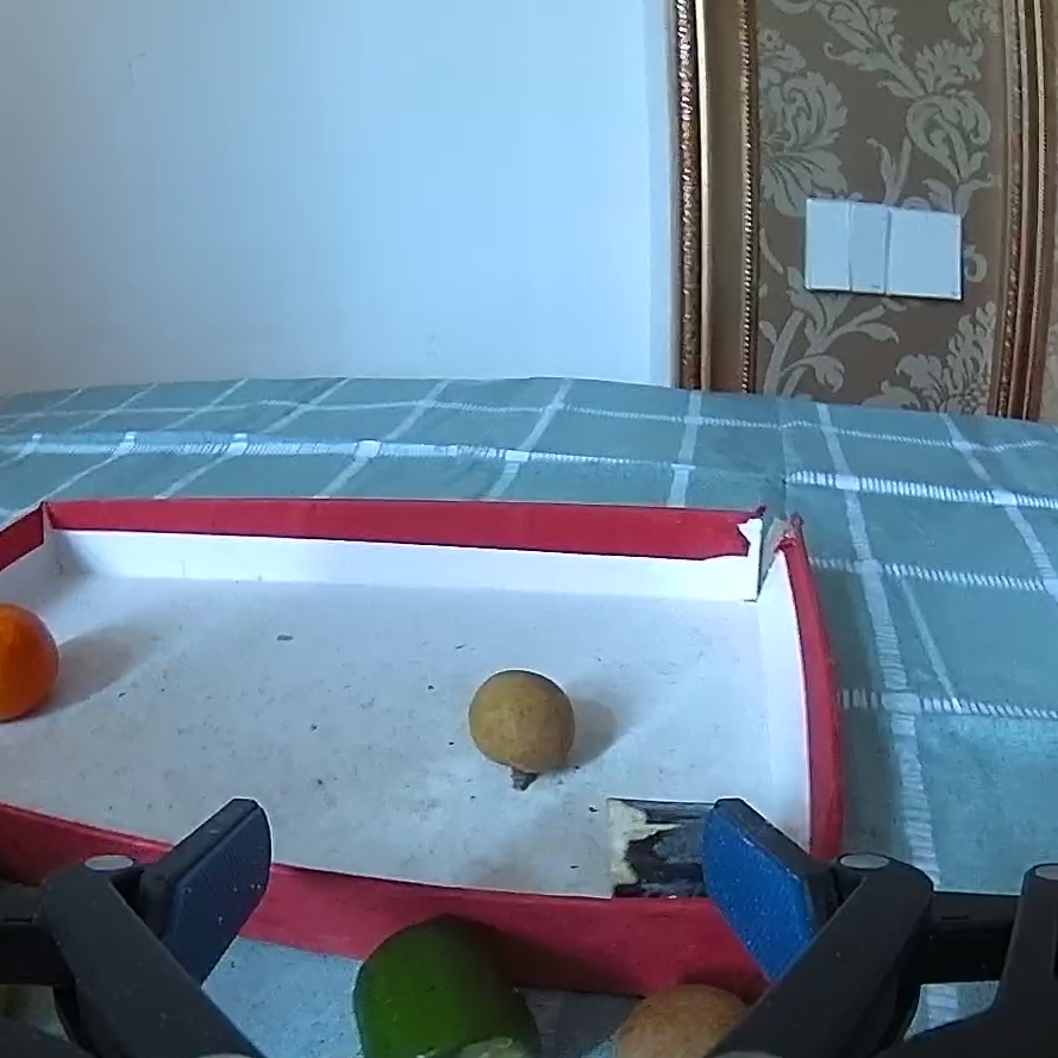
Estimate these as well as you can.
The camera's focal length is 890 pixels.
Operator: the small yellow-brown fruit at pixel (519, 714), width
Robot: 0.032 metres.
Operator: If I'm looking through this camera, how far away is the small yellow-brown fruit at pixel (519, 714)?
Robot: 0.238 metres.
